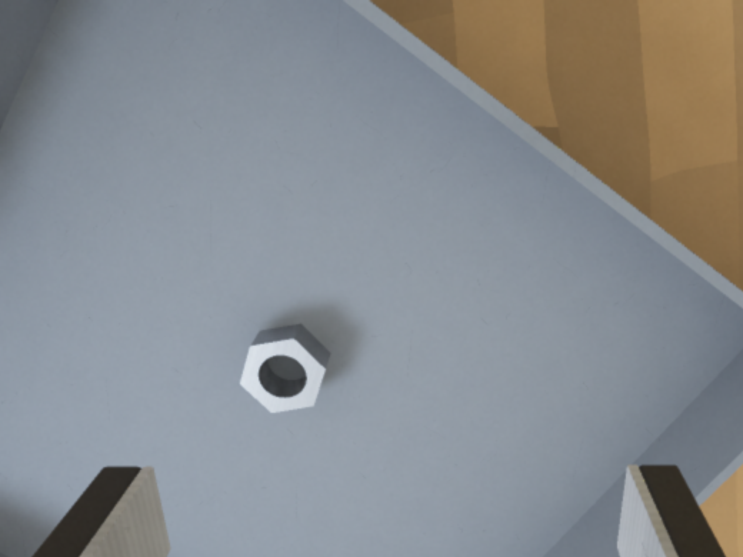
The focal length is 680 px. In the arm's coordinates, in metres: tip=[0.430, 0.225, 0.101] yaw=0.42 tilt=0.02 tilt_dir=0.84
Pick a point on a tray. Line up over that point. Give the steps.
Tray: pixel (420, 307)
Going straight down, the gripper lands at: (412, 289)
Offset right in the picture ~ 0.003 m
Offset up in the picture ~ -0.007 m
Picture right, in the arm's axes = (cos(yaw), sin(yaw)) = (cos(0.42), sin(0.42)) = (0.913, 0.408)
Picture up, in the arm's axes = (-sin(yaw), cos(yaw)) = (-0.408, 0.913)
Move = offset right * picture right + offset up * picture up = 0.003 * (0.913, 0.408) + (-0.007) * (-0.408, 0.913) = (0.006, -0.005) m
Goal = tip + move = (0.430, 0.225) + (0.006, -0.005) = (0.436, 0.220) m
Distance to move = sqrt(0.006**2 + (-0.005)**2) = 0.008 m
Lined up to begin with (within 0.02 m)? 0.008 < 0.02, so yes
